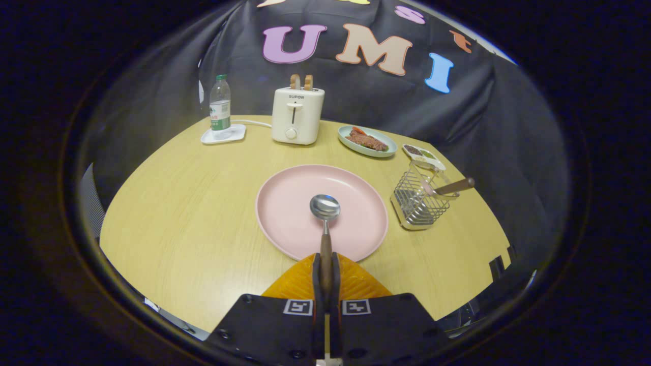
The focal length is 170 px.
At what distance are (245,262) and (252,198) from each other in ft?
0.43

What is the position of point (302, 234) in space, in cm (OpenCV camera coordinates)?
(-3.8, 7.2, 22.8)

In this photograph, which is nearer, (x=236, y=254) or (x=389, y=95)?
(x=236, y=254)

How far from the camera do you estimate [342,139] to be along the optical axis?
1.590 ft

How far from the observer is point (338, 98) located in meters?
0.70

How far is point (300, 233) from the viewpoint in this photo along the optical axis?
22.8cm

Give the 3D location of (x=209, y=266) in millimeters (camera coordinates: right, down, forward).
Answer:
(-159, 117, 156)

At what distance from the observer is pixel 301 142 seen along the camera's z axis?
1.397 feet

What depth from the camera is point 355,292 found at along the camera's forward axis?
7.8 centimetres

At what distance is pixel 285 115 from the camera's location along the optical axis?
366 mm

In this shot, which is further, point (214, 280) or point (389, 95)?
point (389, 95)

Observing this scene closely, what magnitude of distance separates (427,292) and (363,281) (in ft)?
0.64

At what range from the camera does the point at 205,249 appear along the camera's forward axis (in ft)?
0.57

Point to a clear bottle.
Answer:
[219,105]

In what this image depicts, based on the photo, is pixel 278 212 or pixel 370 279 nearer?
pixel 370 279

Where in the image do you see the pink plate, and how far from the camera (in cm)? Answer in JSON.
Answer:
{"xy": [285, 203], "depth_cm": 26.5}

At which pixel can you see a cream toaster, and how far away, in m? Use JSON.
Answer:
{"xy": [297, 115], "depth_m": 0.367}

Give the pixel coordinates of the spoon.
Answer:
(325,218)

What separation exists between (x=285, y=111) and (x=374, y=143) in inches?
10.50

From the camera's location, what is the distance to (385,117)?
29.85 inches

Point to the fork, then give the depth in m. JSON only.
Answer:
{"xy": [452, 187], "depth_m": 0.174}

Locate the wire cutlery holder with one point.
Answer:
[418, 201]

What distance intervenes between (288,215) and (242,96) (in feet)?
2.63
